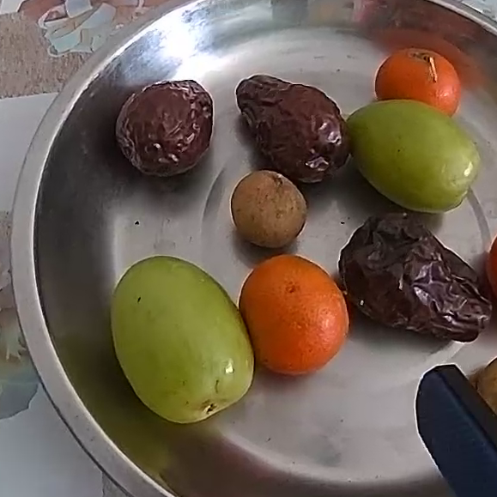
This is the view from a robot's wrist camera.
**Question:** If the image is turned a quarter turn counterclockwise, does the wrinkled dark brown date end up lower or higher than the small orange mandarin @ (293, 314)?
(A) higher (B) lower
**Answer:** (A)

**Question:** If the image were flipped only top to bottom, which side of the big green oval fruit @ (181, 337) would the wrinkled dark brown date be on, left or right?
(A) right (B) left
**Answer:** (A)

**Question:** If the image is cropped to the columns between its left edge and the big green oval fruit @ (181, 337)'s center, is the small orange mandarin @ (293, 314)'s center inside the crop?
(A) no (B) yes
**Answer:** (A)

